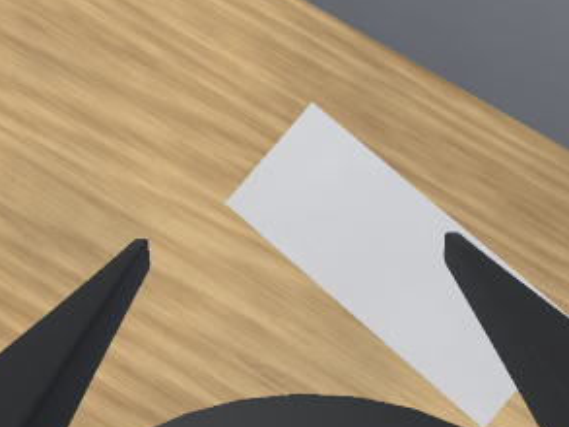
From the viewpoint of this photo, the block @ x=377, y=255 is one hundred eighty-five millimetres away.
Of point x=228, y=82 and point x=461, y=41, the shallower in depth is point x=228, y=82.
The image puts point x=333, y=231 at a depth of one hundred eighty-six millimetres.
